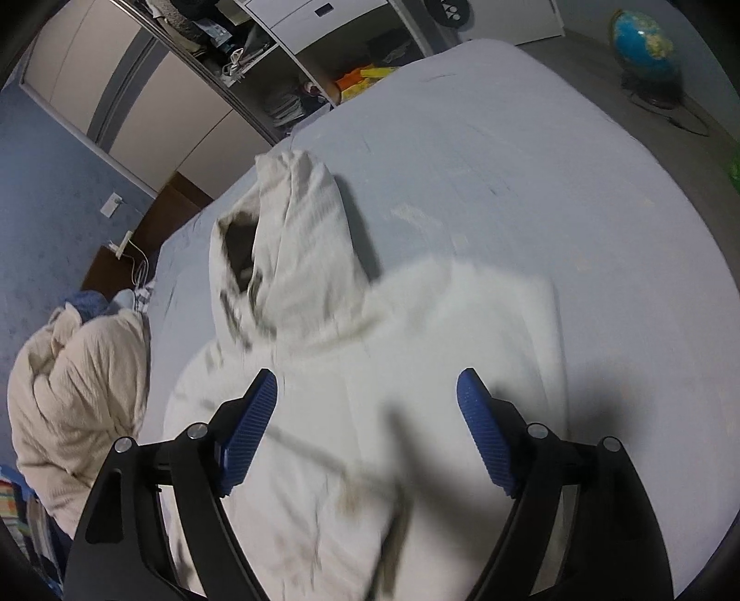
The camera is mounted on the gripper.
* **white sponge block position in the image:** white sponge block not visible
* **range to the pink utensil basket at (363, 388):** not in the image
* **farther item, the hood at (296, 231) vs the point at (400, 281):** the hood at (296, 231)
